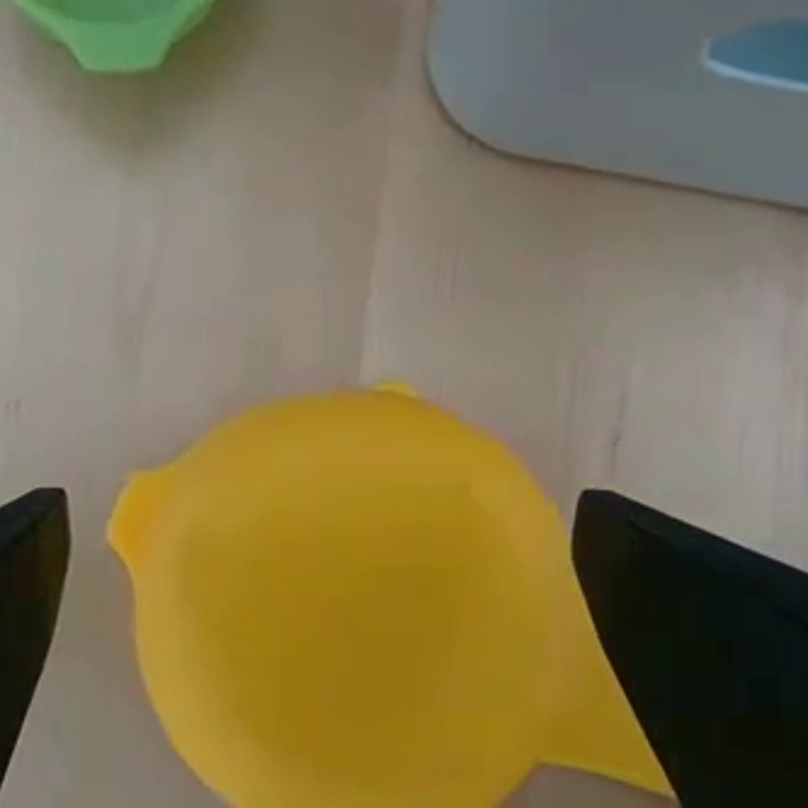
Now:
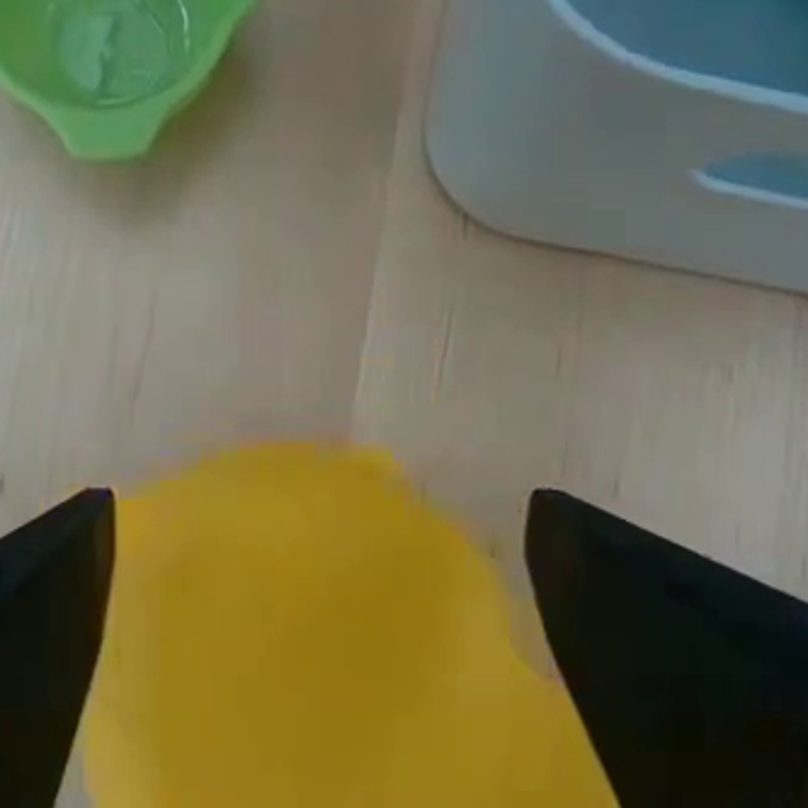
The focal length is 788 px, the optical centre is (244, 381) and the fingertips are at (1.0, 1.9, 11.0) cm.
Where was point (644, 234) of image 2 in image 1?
[644, 143]
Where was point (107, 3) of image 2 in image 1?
out of view
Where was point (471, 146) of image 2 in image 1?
[477, 48]
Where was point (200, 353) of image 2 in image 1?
[208, 287]
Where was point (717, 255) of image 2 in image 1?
[714, 167]
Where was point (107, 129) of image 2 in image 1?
[119, 42]
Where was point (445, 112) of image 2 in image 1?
[451, 19]
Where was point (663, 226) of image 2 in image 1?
[664, 131]
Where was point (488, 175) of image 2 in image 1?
[492, 79]
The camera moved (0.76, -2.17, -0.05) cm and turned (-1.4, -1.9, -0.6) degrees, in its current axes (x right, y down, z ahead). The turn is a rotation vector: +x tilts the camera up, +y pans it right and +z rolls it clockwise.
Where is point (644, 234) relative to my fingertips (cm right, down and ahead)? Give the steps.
Match in image 1: (644, 143)
Lens distortion: small
Without the rotation = (644, 143) rotated by (1.4, 1.9, 0.6) degrees = (683, 122)
Parallax in y = 122 - 234 = -112 px
Pixels from centre = 122 - 381 = -259 px
Depth = (focal length · move down - pixels from centre · move ahead) / parallax = (788 · (-2.17) - (-259) · (-0.05)) / (-112) = (-1709.96 - 12.95) / (-112) = -1722.91 / (-112) = 15.4 cm
Right of the camera = (x - centre x) · depth / focal length = (644 - 244) · 15.4 / 788 = 7.8 cm
Down from the camera = (y - centre y) · depth / focal length = (234 - 381) · 15.4 / 788 = -2.9 cm
Offset = (right, down, depth) - fingertips = (7.8, -2.9, 15.4) - (1.0, 1.9, 11.0) = (6.8, -4.8, 4.4) cm
Is that point where the fingertips would close? no
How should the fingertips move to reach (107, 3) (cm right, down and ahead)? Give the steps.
Match in image 1: out of view, so can't triangulate
Depth ≈ 17.4 cm
Right of the camera = (x - centre x) · depth / focal length = (107 - 244) · 17.4 / 788 = -3.0 cm
Down from the camera = (y - centre y) · depth / focal length = (3 - 381) · 17.4 / 788 = -8.3 cm
Offset = (right, down, depth) - fingertips = (-3.0, -8.3, 17.4) - (1.0, 1.9, 11.0) = (-4.0, -10.2, 6.4) cm
Is that point where the fingertips would close? no
